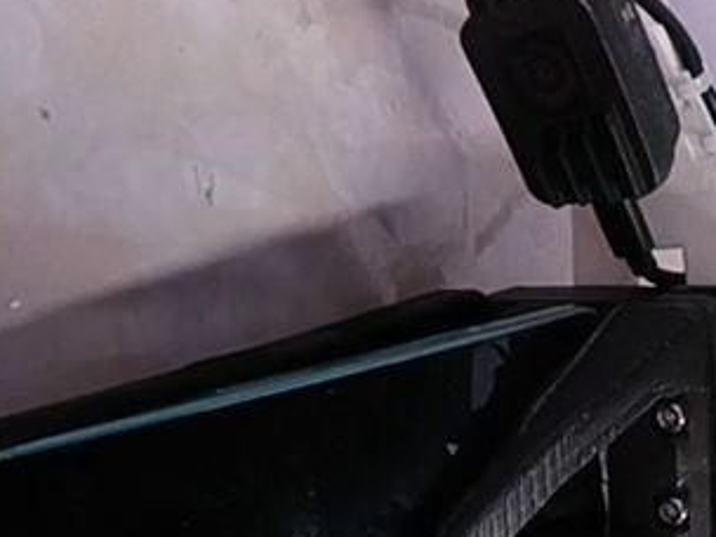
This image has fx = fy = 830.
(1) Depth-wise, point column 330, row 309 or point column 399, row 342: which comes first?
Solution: point column 399, row 342
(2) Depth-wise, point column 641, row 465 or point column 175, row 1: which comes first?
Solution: point column 175, row 1
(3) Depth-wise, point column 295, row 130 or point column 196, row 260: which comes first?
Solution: point column 196, row 260
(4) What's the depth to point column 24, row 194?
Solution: approximately 113 mm
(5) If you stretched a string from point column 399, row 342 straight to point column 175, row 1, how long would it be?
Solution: approximately 73 mm
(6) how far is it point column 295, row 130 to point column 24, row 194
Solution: approximately 70 mm
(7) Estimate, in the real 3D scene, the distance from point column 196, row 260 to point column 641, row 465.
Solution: approximately 101 mm
